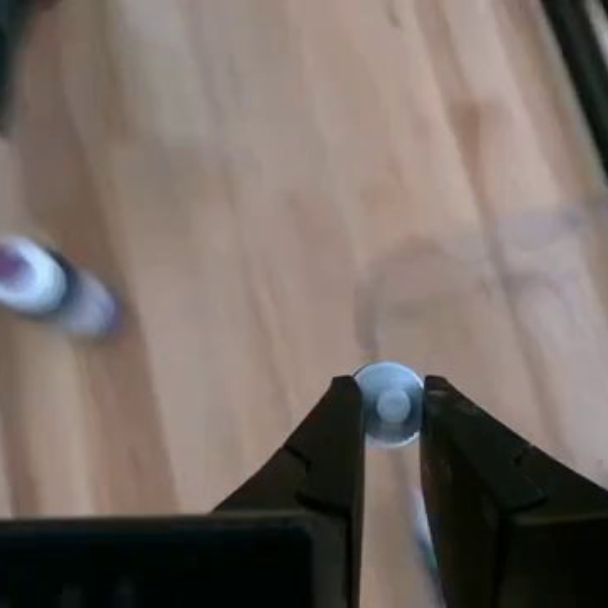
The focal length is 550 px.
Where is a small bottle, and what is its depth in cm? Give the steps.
Position in the image: (31, 277)
Edges: (27, 315), (58, 253)
Size in pixels = sqrt((58 - 27)**2 + (315 - 253)**2) = 69 px
Actual size ~ 3.0 cm
Distance from the camera = focal length * actual size / size in pixels = 550 * 3.0 / 69 = 23.9 cm
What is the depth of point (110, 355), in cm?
32.1
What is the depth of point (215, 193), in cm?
34.7
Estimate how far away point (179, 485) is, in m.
0.311
